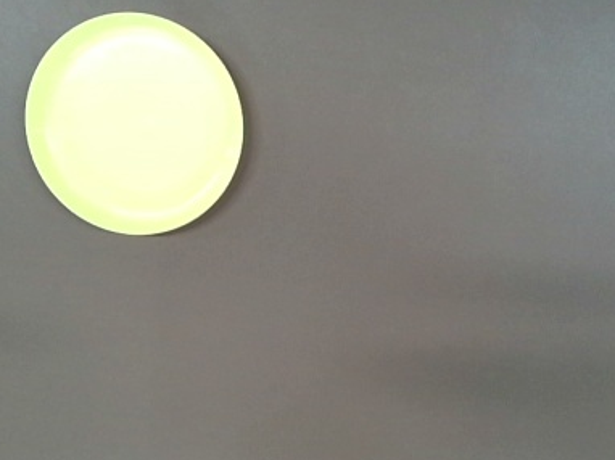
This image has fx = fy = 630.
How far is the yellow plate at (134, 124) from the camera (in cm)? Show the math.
Actual span ≈ 18.6 cm
Edges: (134, 13), (134, 235)
Span in pixels = 235 - 13 = 222 px
Distance from the camera = focal length × actual span / span in pixels = 630 × 18.6 / 222 = 52.8 cm
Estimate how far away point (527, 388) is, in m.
0.596
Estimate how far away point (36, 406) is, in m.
0.602
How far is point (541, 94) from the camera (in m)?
0.535
